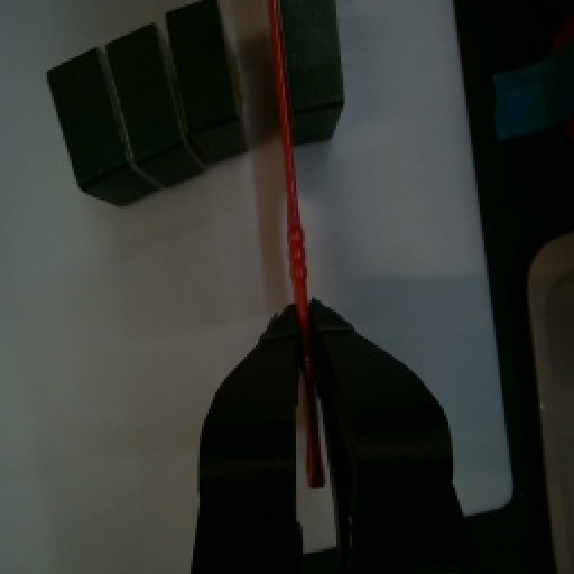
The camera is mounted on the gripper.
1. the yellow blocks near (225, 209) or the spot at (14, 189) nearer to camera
yellow blocks not visible
2. Quick one: depth of the blocks near (146, 102)?
roughly 12.6 cm
